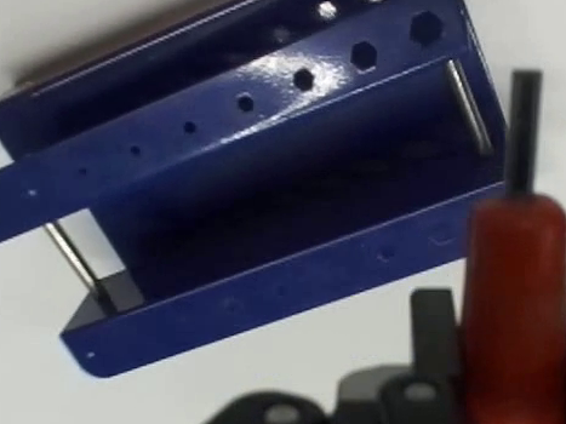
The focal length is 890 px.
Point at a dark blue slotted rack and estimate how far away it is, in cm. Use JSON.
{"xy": [264, 175], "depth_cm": 38.4}
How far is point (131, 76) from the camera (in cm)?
35.1
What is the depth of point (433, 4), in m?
0.303
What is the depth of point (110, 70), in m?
0.351
